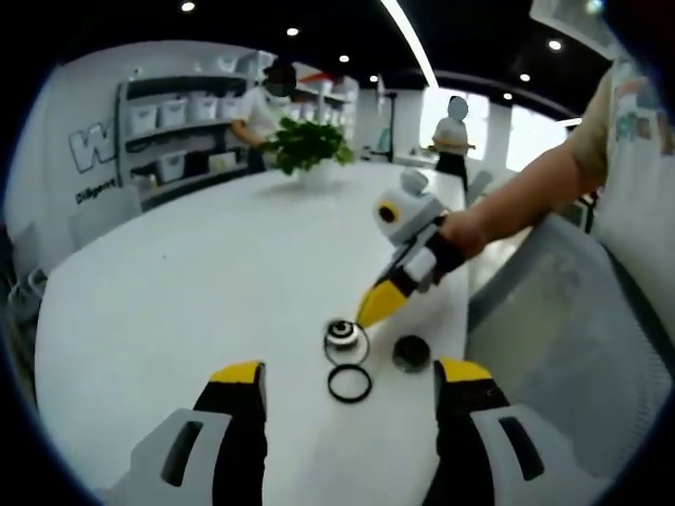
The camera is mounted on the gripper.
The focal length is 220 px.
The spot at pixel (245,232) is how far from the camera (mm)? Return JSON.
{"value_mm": 507}
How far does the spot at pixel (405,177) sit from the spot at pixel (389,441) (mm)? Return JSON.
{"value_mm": 281}
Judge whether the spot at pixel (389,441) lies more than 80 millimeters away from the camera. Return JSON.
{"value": true}
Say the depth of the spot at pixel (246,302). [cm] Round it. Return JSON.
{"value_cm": 30}
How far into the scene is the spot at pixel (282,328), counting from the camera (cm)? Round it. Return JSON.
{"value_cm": 27}
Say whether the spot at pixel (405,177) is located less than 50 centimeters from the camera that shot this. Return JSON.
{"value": true}
